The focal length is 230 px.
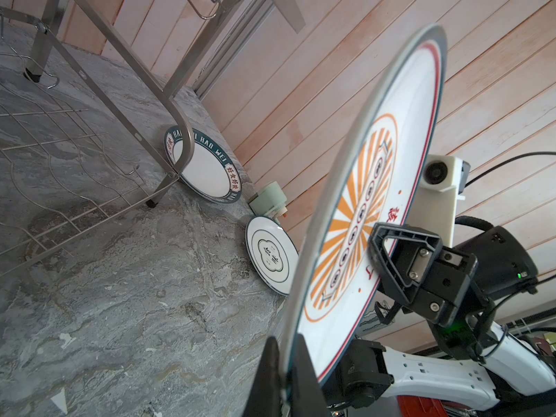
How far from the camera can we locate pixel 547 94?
492 mm

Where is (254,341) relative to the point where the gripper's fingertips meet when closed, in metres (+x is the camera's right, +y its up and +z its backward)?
(-0.043, -0.166, -0.317)

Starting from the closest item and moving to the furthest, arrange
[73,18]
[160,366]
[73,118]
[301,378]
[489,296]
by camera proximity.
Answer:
[301,378], [489,296], [160,366], [73,118], [73,18]

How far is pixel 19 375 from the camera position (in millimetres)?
206

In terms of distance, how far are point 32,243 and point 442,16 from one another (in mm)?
835

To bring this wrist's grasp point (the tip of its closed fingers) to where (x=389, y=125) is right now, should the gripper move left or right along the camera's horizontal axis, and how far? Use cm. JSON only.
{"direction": "right", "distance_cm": 5.4}

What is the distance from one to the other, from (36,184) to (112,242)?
102 millimetres

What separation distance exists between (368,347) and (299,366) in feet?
1.368

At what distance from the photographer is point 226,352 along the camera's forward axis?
35.8 cm

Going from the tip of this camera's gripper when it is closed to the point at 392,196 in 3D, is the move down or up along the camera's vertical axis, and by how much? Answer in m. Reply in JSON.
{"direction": "up", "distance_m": 0.061}

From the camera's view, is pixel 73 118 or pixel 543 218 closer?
pixel 73 118

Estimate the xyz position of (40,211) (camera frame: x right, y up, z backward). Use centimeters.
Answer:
(-27.3, -0.4, -28.1)

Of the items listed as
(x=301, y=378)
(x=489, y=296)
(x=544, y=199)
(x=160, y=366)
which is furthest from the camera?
(x=544, y=199)

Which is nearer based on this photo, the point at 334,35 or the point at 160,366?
the point at 160,366

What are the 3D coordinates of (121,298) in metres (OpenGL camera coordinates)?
(-0.193, -0.104, -0.294)

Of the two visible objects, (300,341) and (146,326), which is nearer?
(300,341)

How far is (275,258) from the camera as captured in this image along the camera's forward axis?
0.590m

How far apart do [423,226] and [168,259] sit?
0.352m

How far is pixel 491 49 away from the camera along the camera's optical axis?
51.6cm

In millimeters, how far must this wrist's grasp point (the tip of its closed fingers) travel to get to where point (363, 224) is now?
88

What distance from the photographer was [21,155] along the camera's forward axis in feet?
0.978

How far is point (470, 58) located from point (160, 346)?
0.805 meters

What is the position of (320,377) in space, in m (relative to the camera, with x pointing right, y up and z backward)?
(0.027, -0.099, -0.142)

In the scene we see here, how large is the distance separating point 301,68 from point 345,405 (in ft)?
2.425

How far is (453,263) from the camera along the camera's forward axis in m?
0.204

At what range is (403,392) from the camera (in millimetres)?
386

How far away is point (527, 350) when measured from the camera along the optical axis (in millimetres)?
314
